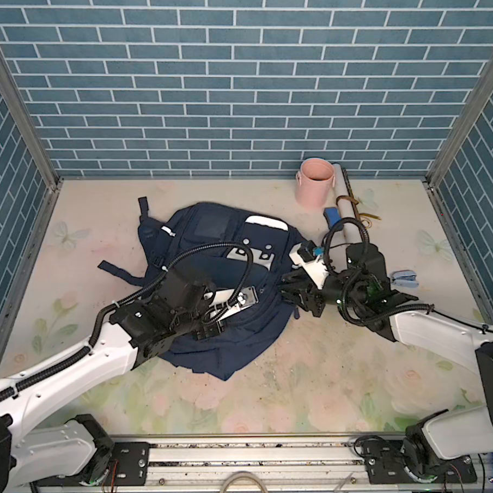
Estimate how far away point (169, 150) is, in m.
1.190
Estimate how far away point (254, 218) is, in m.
1.077
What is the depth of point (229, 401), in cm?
83.1
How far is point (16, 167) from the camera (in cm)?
107.6
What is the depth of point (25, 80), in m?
1.005
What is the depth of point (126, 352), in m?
0.539
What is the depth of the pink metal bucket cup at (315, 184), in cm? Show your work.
Edge pixels: (295, 184), (335, 184)
Real span ≈ 11.1 cm
Apparent span = 335 - 295 = 40 px
Focal length ≈ 400 px
Distance = focal length * real span / apparent span = 400 * 11.1 / 40 = 111.0 cm
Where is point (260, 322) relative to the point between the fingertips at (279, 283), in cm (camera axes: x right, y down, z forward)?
-4.4, 7.5, -3.3
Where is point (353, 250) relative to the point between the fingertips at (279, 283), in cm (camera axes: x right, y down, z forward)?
12.0, -8.3, -12.9
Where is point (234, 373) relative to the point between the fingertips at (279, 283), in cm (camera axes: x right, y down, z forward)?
-9.6, 19.2, -0.6
